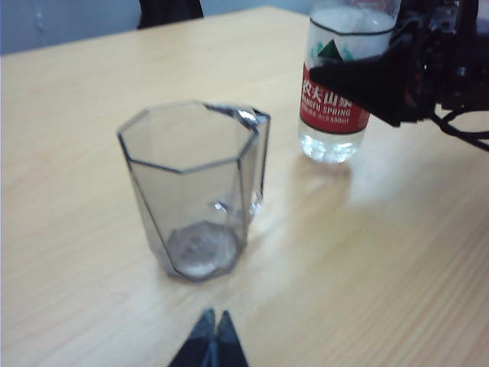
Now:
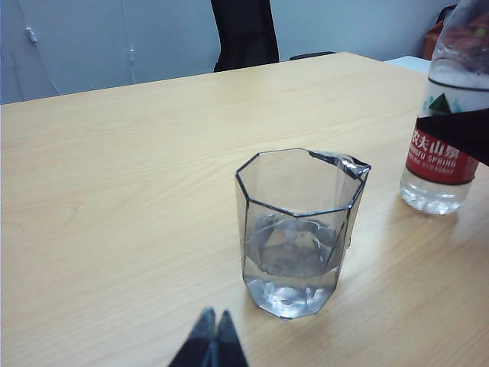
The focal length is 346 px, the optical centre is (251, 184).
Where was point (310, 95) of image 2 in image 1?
[231, 53]
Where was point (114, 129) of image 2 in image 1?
[8, 102]
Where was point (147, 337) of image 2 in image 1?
[44, 323]
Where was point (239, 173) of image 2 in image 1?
[122, 133]
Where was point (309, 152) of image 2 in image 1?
[205, 106]
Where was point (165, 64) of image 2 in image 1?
[80, 30]
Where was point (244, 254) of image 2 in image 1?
[143, 222]
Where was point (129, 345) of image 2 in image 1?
[24, 334]
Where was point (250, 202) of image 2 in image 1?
[132, 163]
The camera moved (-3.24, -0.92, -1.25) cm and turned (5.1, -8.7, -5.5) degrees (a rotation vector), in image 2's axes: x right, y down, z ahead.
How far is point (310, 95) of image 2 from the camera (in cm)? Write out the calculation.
Same point in image 1: (231, 53)
Lens distortion: small
Without the rotation = (231, 53) rotated by (-5.1, 8.7, 5.5) degrees = (294, 88)
Disparity in x = 294 - 310 = -16 px
Pixels from centre = 294 - 251 = 43 px
Depth = (focal length * move right - pixels from centre * move ahead) / disparity = (346 * (-3.24) - 43 * (-1.25)) / (-16) = (-1121.04 - (-53.75)) / (-16) = -1067.29 / (-16) = 66.7 cm
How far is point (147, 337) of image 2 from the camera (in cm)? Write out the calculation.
Same point in image 1: (44, 323)
Lens distortion: small
Without the rotation = (44, 323) rotated by (-5.1, 8.7, 5.5) degrees = (91, 330)
Disparity in x = 91 - 147 = -56 px
Pixels from centre = 91 - 251 = -160 px
Depth = (focal length * move right - pixels from centre * move ahead) / disparity = (346 * (-3.24) - (-160) * (-1.25)) / (-56) = (-1121.04 - 200) / (-56) = -1321.04 / (-56) = 23.6 cm
